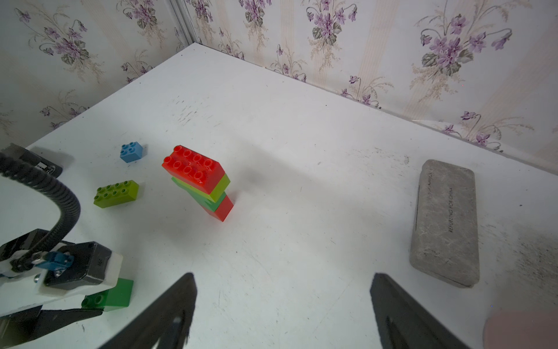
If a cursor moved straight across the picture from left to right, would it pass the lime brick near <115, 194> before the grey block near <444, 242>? yes
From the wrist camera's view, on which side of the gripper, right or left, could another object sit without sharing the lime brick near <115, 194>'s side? right
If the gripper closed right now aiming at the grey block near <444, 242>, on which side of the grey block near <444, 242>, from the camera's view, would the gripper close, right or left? left
